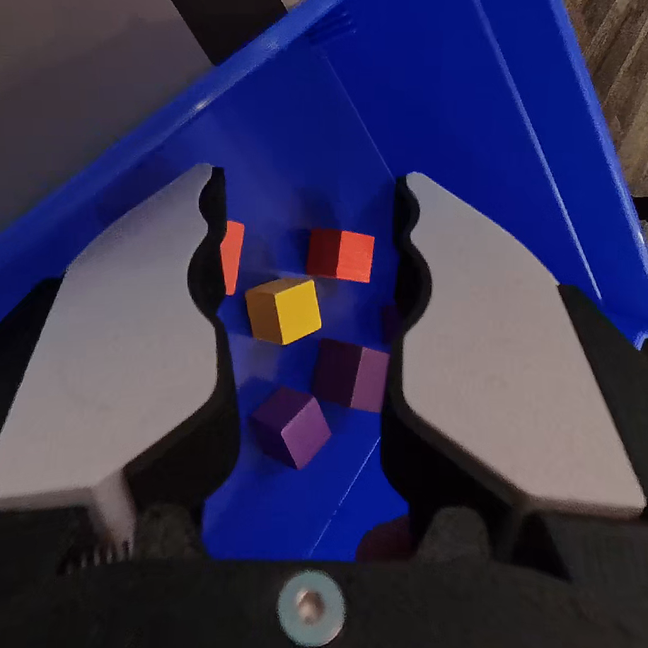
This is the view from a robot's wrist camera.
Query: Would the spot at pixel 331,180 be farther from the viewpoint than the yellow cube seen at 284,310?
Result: yes
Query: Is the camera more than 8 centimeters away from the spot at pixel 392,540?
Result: yes
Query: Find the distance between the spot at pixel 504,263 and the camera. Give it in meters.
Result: 0.098 meters
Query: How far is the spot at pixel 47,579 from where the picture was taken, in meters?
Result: 0.061 meters
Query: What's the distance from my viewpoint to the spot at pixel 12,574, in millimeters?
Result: 61 millimeters
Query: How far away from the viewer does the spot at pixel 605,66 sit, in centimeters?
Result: 226.3 centimeters
